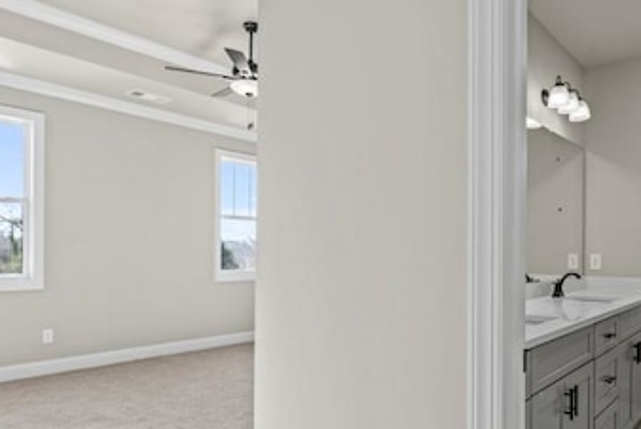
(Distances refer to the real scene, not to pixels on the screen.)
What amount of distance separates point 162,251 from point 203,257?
54 centimetres

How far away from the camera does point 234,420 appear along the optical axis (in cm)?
359

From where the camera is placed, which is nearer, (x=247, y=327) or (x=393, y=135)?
(x=393, y=135)

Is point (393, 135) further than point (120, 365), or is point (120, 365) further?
point (120, 365)

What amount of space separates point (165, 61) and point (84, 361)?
9.61 feet

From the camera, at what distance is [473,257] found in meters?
1.21

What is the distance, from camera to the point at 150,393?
14.1ft

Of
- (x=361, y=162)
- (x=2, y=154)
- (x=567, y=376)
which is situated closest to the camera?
(x=361, y=162)

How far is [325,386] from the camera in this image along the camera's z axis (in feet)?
4.92

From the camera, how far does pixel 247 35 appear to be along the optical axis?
4369 millimetres

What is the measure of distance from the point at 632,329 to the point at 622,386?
372 millimetres

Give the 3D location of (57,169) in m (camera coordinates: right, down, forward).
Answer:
(-2.42, -0.39, 5.28)

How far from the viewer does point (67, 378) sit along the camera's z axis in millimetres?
4879

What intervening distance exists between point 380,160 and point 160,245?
16.3 ft

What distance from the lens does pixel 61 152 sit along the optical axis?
5316mm

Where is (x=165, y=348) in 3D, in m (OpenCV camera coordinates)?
(-1.68, 1.48, 5.92)

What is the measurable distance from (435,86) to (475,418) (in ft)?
2.59

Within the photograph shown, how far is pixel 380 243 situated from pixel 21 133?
475 centimetres

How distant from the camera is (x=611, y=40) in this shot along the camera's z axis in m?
3.74

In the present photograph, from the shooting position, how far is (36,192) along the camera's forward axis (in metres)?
5.11

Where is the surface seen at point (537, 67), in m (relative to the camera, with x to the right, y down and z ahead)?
(1.40, -0.93, 3.47)

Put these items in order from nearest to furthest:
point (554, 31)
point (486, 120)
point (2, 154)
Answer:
point (486, 120), point (554, 31), point (2, 154)

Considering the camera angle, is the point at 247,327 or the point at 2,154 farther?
the point at 247,327
